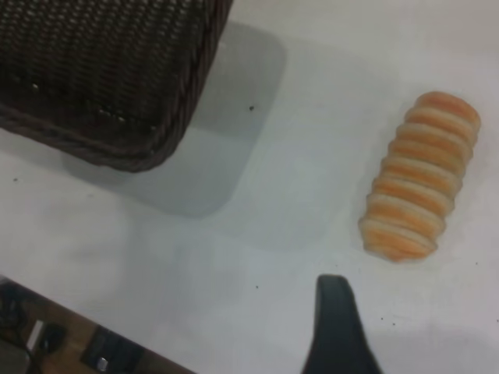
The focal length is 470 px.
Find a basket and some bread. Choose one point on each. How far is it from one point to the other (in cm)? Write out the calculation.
Basket: at (103, 77), depth ~ 46.7 cm
Bread: at (418, 183), depth ~ 37.6 cm
Gap in the image plane ~ 29.5 cm
Depth gap = 46.7 - 37.6 = 9.1 cm
Straight-line distance = sqrt(gap in the image plane**2 + depth gap**2) = sqrt(29.5**2 + 9.1**2) = 30.9 cm
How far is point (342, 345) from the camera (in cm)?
9.1
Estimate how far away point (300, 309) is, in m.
0.405
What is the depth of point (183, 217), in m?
0.452
